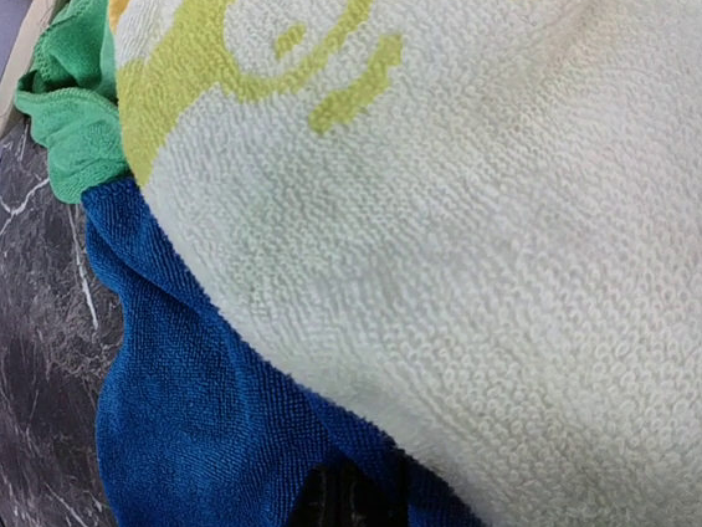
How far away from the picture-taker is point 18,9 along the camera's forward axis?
1.290ft

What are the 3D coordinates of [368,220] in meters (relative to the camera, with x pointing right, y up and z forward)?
(0.003, 0.007, 0.065)

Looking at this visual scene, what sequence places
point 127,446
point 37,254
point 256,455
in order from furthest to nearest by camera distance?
point 37,254 → point 127,446 → point 256,455

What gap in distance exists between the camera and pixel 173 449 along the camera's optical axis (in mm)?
113

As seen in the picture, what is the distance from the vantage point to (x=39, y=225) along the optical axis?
0.811 feet

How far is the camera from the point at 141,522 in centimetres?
12.3

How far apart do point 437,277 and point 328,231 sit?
0.02 m

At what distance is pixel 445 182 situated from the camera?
0.06 metres

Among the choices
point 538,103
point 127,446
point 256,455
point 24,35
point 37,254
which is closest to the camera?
point 538,103

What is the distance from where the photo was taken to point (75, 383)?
0.19 m

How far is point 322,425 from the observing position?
0.09m

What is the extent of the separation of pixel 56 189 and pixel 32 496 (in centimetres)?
27.4

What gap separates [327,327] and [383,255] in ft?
0.05

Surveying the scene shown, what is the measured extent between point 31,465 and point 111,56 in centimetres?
30.9

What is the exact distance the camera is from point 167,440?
114 millimetres

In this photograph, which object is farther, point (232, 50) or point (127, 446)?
point (127, 446)

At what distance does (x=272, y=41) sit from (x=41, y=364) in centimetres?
27.2

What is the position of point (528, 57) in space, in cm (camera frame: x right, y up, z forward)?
(2.9, 3.3, 6.0)

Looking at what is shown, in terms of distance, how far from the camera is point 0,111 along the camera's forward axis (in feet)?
1.12

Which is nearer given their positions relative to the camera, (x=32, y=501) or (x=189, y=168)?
(x=189, y=168)

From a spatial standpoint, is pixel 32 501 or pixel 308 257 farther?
pixel 32 501

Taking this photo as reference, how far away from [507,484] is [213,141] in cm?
7.7

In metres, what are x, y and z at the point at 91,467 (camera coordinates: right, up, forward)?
(-0.138, -0.110, 0.180)
